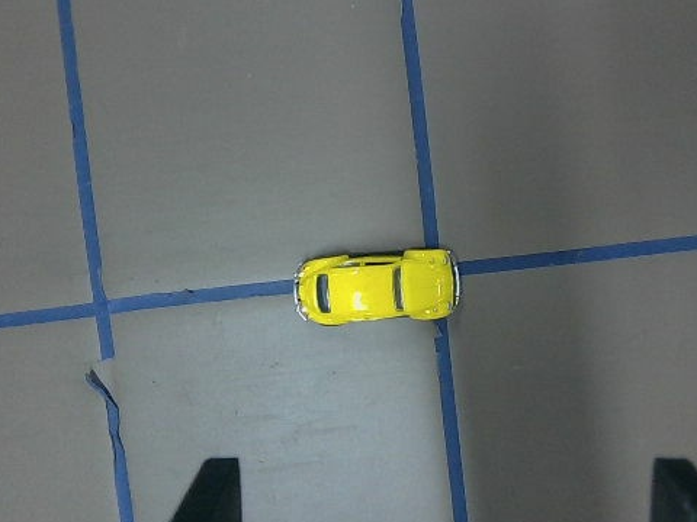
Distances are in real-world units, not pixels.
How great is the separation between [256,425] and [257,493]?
0.049 meters

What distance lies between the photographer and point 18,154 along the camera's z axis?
1.601 feet

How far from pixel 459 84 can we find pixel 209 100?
0.570 feet

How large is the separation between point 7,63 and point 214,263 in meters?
0.203

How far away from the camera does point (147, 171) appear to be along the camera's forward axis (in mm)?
480

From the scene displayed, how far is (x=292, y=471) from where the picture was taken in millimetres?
489

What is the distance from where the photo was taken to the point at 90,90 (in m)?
0.478

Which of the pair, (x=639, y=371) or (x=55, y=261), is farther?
(x=55, y=261)

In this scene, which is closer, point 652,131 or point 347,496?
point 652,131

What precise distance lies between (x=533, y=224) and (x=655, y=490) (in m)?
0.328

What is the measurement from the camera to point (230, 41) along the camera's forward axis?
465 mm

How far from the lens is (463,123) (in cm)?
45.4

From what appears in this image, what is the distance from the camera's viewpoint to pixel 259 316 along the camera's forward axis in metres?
0.482

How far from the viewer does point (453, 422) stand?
47.4cm

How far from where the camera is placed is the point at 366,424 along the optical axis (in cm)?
48.1

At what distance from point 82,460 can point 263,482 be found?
0.435ft

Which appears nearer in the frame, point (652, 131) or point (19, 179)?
point (652, 131)

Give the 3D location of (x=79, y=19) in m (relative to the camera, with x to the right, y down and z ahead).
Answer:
(-0.188, -0.169, 0.475)

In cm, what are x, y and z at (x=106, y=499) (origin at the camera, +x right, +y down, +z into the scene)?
(-17.4, 17.2, 50.5)

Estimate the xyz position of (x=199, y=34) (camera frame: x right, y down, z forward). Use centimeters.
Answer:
(-10.3, -15.8, 46.7)

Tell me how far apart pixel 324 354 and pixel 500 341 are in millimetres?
124
